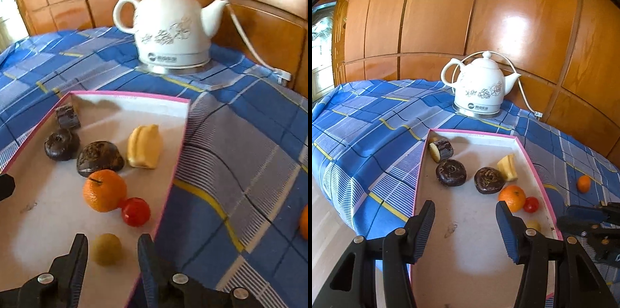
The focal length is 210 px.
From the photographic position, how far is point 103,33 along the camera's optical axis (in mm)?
636

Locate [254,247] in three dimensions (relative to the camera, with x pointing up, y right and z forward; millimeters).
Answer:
(-83, 102, 167)

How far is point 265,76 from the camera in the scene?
385mm

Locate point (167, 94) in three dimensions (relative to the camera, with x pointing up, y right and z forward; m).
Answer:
(0.097, 0.025, 0.325)

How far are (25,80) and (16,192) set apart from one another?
400mm

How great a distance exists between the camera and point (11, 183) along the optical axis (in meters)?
0.12

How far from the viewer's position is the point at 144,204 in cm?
17.0

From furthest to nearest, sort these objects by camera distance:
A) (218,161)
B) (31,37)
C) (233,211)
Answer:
(31,37), (218,161), (233,211)

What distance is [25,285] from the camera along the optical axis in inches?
2.17

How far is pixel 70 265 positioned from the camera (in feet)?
0.25

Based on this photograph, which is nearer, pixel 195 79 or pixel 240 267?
pixel 240 267

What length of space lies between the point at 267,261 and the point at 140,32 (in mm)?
399

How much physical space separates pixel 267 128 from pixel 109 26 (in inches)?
27.53

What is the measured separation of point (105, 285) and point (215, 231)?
0.340 feet

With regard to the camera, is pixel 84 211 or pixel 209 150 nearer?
pixel 84 211

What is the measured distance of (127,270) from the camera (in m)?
0.15

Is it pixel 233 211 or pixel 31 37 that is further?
pixel 31 37

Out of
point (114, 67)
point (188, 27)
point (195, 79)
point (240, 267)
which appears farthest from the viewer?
point (114, 67)

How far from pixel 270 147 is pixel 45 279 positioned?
0.28 metres

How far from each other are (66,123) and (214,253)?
0.23 m

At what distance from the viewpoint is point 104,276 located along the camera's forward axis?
14.7 centimetres

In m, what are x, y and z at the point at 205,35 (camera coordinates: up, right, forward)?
(0.220, 0.105, 0.329)

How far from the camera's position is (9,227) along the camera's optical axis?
176 mm
